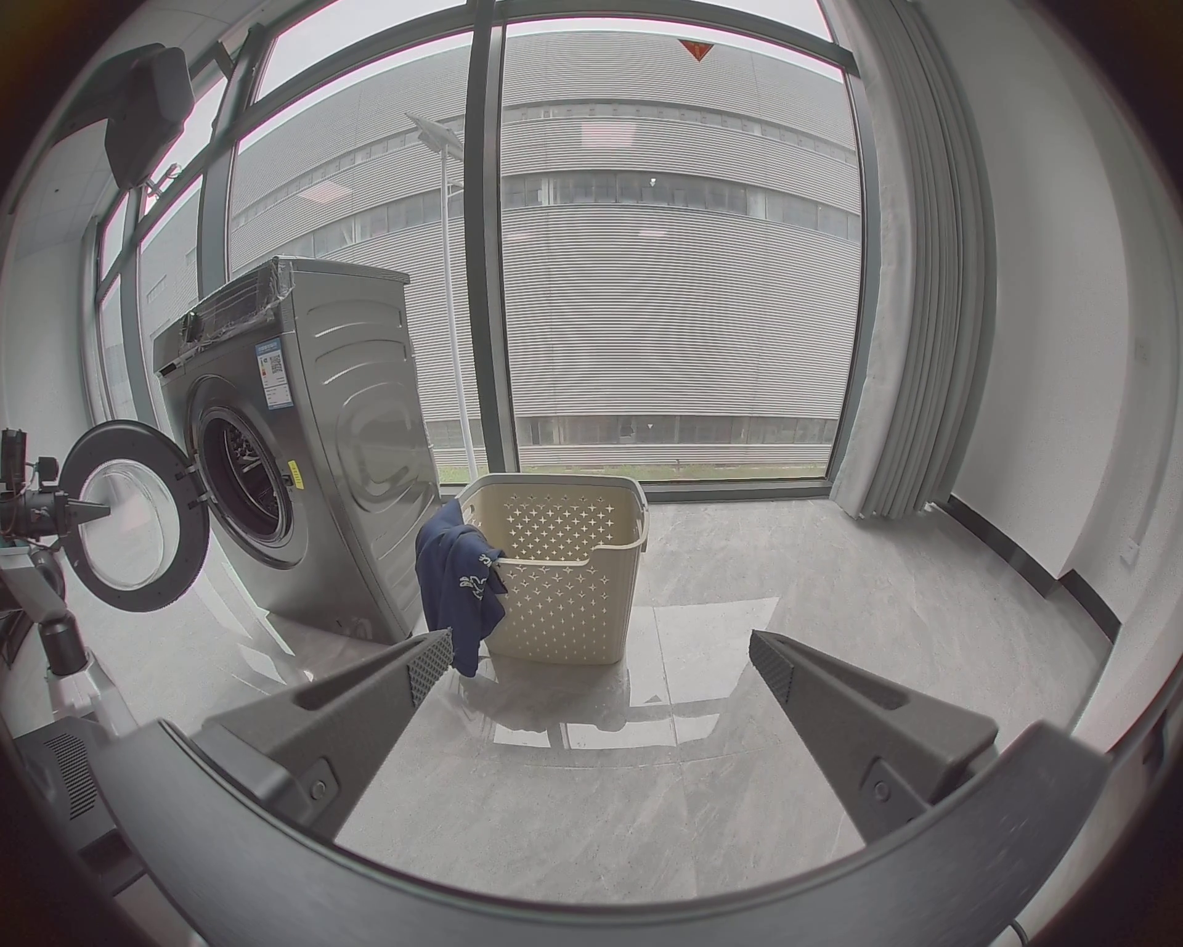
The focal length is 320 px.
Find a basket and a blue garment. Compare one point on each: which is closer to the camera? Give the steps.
Basket: at (573, 534), depth ≈ 75.9 cm
Blue garment: at (453, 557), depth ≈ 47.8 cm
Compare the depths: 47.8 < 75.9
Closer to the camera: blue garment
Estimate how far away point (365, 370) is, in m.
0.540
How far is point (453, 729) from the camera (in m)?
0.487
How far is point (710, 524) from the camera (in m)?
1.124
